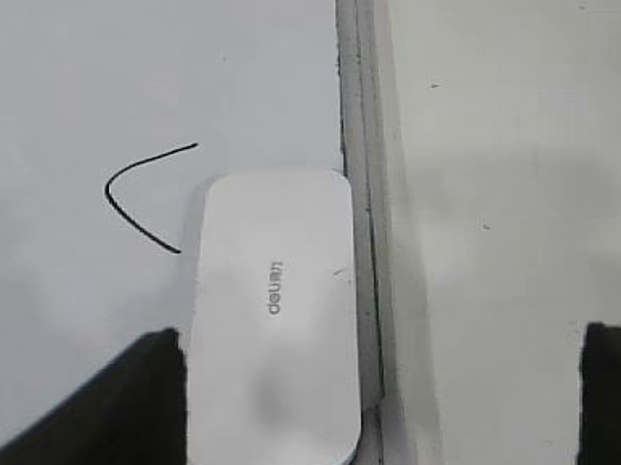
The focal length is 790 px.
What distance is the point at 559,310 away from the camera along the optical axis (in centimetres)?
33.5

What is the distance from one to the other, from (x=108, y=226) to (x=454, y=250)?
0.157m

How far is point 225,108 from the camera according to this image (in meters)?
0.402

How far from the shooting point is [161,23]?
1.448 ft

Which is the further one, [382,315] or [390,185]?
[390,185]

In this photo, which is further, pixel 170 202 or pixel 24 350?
pixel 170 202

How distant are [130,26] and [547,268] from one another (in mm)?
259

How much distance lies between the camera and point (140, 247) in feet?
1.177

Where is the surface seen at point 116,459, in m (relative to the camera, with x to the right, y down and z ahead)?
(-0.023, 0.027, 0.096)

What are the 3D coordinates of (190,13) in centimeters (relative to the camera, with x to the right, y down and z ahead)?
(-6.6, -12.2, 44.4)

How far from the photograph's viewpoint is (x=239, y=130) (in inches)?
15.45

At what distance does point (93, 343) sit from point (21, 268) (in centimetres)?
5.2

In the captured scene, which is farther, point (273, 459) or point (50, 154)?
point (50, 154)

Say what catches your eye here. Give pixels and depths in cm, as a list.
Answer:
- eraser (275, 324): 29.6 cm

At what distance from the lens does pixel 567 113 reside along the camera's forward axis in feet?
1.305

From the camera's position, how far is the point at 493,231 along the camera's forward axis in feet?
1.181

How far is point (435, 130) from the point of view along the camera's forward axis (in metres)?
0.396

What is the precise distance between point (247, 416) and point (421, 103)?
198mm
